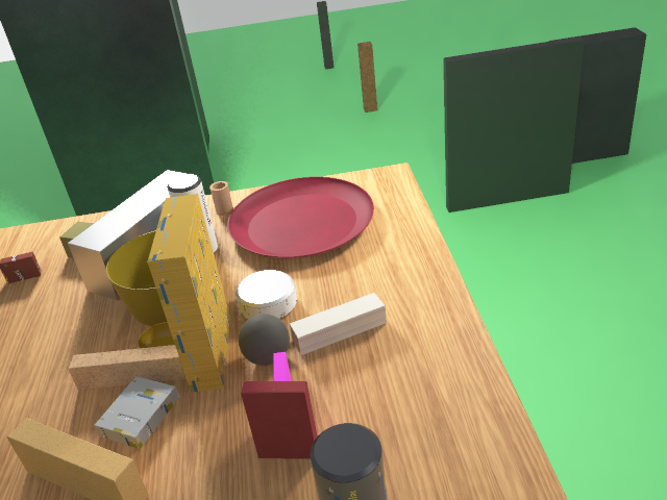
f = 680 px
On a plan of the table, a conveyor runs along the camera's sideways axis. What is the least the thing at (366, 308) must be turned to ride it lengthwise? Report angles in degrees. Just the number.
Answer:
23
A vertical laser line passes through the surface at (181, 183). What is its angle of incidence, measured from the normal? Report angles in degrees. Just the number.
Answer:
2
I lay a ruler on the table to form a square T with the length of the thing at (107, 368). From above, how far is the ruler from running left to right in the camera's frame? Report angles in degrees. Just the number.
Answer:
87
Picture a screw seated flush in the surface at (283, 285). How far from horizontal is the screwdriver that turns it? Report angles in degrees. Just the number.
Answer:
89
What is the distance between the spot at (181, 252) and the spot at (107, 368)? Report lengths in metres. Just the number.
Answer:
0.225
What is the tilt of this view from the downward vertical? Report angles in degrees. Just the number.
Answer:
55
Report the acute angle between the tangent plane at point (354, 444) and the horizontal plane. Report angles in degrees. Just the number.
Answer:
0
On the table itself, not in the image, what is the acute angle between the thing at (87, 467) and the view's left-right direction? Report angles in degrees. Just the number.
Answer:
26
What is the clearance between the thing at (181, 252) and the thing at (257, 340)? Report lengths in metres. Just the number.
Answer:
0.024
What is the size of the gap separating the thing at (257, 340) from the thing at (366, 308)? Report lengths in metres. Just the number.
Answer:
0.007
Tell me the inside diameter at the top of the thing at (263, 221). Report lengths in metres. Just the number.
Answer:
0.245
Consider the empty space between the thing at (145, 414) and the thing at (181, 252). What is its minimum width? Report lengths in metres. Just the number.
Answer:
0.015
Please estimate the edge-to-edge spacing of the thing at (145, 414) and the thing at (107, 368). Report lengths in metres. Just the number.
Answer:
0.005
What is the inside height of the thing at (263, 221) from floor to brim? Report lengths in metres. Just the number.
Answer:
0.019
